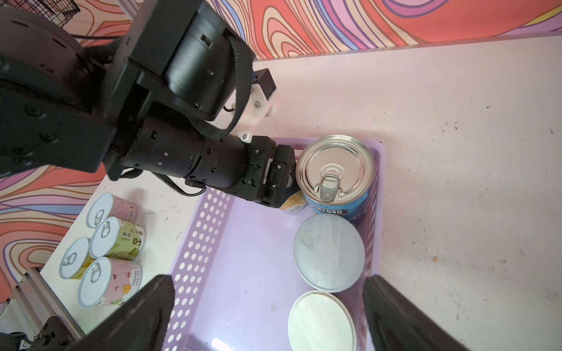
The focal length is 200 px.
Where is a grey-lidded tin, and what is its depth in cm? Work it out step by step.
Location: (336, 163)
Edge pixels: (296, 167), (371, 185)
Size in pixels = √((371 - 296)² + (185 - 167)²) = 77 px
Real size ≈ 8.5 cm
Depth = focal length · real size / size in pixels = 200 · 8.5 / 77 = 22.1 cm
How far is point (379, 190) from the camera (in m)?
0.227
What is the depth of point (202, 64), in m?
0.132
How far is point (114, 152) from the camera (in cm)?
14.3
